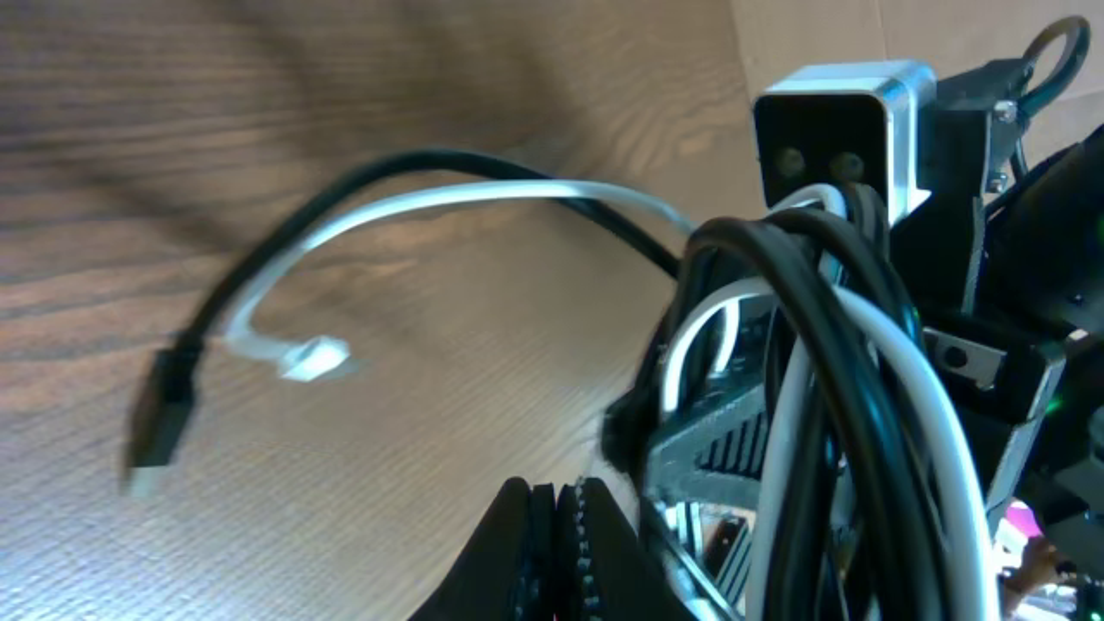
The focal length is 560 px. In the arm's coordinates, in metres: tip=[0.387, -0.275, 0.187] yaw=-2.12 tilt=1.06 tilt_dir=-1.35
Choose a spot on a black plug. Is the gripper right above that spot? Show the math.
Black plug: at (159, 413)
Going straight down, the gripper lands at: (156, 456)
Error right in the picture ≈ -0.002 m
Error up in the picture ≈ 0.016 m
Picture right, in the arm's axes = (cos(yaw), sin(yaw)) = (cos(-2.12), sin(-2.12)) = (-0.522, -0.853)
Picture up, in the arm's axes = (-sin(yaw), cos(yaw)) = (0.853, -0.522)
Move = error right × picture right + error up × picture up = -0.002 × (-0.522, -0.853) + 0.016 × (0.853, -0.522) = (0.015, -0.007) m
Goal = tip + move = (0.387, -0.275) + (0.015, -0.007) = (0.402, -0.282) m
Distance to move = √(0.015² + (-0.007)²) = 0.017 m
Lined up (within 0.02 m)? 0.017 < 0.02, so yes
